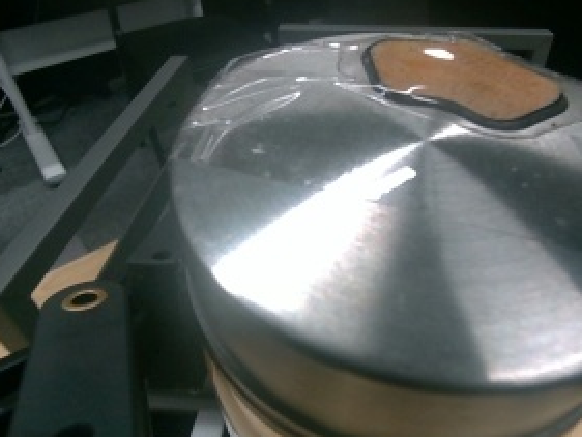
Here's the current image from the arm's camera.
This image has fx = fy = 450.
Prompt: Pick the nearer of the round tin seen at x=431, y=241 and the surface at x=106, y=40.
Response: The round tin seen at x=431, y=241 is the nearer one.

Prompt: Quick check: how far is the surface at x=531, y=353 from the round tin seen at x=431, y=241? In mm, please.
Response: Best guess: 20mm.

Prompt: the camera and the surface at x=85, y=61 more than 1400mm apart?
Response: yes

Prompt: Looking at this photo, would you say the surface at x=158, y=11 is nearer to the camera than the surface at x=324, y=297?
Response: no

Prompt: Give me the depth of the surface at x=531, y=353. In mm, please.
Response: That's 54mm.

